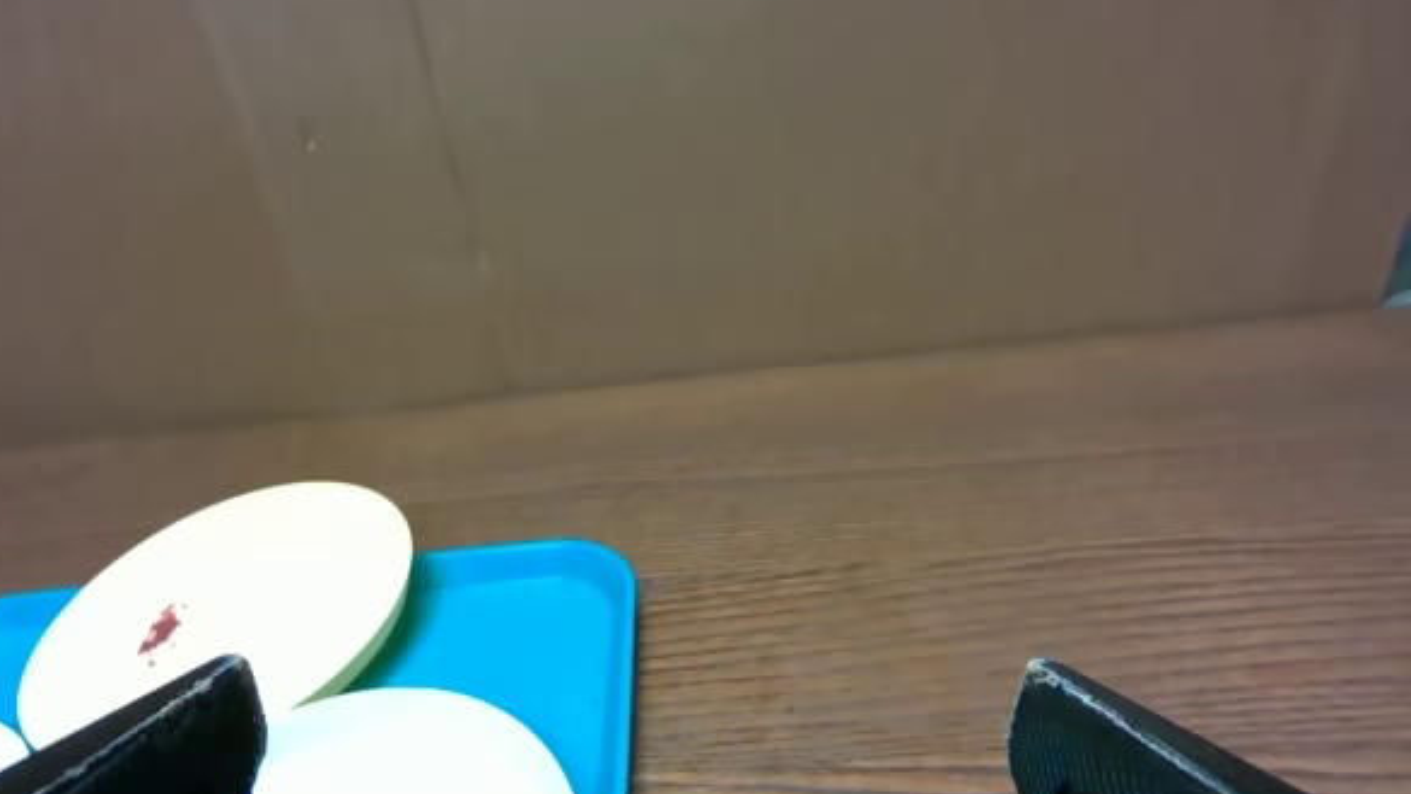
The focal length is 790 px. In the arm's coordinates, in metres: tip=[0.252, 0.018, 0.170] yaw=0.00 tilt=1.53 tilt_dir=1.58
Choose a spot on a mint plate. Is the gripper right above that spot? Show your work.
Mint plate: at (408, 766)
Going straight down, the gripper lands: below the image
Error right in the image: about -0.114 m
Error up in the image: about 0.138 m
Image right, in the arm's axes = (cos(yaw), sin(yaw)) = (cos(0.00), sin(0.00)) = (1.000, 0.000)
Image up, in the arm's axes = (-sin(yaw), cos(yaw)) = (0.000, 1.000)
Move = error right * image right + error up * image up = -0.114 * (1.000, 0.000) + 0.138 * (0.000, 1.000) = (-0.114, 0.138) m
New position = tip + move = (0.252, 0.018) + (-0.114, 0.138) = (0.138, 0.156) m
Distance to move = sqrt((-0.114)^2 + 0.138^2) = 0.179 m
Lined up (within 0.02 m)? 0.179 >= 0.02, so no
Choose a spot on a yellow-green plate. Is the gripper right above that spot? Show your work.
Yellow-green plate: at (230, 602)
Going straight down, the gripper lands: below the image
Error right in the image: about -0.249 m
Error up in the image: about 0.259 m
Image right, in the arm's axes = (cos(yaw), sin(yaw)) = (cos(0.00), sin(0.00)) = (1.000, 0.000)
Image up, in the arm's axes = (-sin(yaw), cos(yaw)) = (0.000, 1.000)
Move = error right * image right + error up * image up = -0.249 * (1.000, 0.000) + 0.259 * (0.000, 1.000) = (-0.249, 0.259) m
New position = tip + move = (0.252, 0.018) + (-0.249, 0.259) = (0.003, 0.277) m
Distance to move = sqrt((-0.249)^2 + 0.259^2) = 0.359 m
Lined up (within 0.02 m)? 0.359 >= 0.02, so no
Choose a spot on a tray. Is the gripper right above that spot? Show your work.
Tray: at (534, 614)
Going straight down, the gripper lands: below the image
Error right in the image: about -0.078 m
Error up in the image: about 0.232 m
Image right, in the arm's axes = (cos(yaw), sin(yaw)) = (cos(0.00), sin(0.00)) = (1.000, 0.000)
Image up, in the arm's axes = (-sin(yaw), cos(yaw)) = (0.000, 1.000)
Move = error right * image right + error up * image up = -0.078 * (1.000, 0.000) + 0.232 * (0.000, 1.000) = (-0.078, 0.232) m
New position = tip + move = (0.252, 0.018) + (-0.078, 0.232) = (0.174, 0.250) m
Distance to move = sqrt((-0.078)^2 + 0.232^2) = 0.245 m
Lined up (within 0.02 m)? 0.245 >= 0.02, so no
